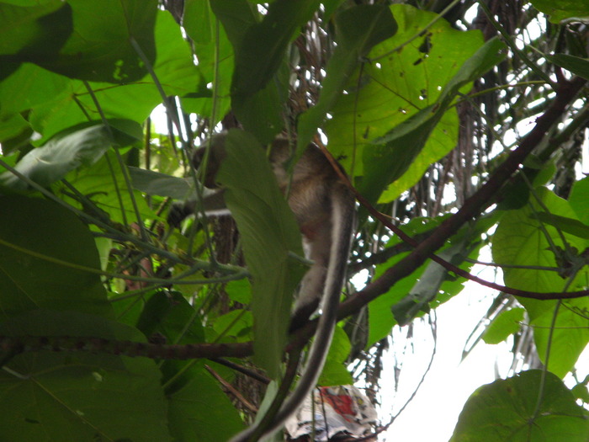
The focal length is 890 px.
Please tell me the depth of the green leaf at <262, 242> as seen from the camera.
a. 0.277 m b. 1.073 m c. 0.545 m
b.
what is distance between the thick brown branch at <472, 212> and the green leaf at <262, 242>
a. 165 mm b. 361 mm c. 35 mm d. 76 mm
b.
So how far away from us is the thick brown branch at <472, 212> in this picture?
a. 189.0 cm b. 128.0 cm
b.
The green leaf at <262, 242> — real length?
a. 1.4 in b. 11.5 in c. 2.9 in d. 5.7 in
b.
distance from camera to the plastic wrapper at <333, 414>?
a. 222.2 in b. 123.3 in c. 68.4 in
c.
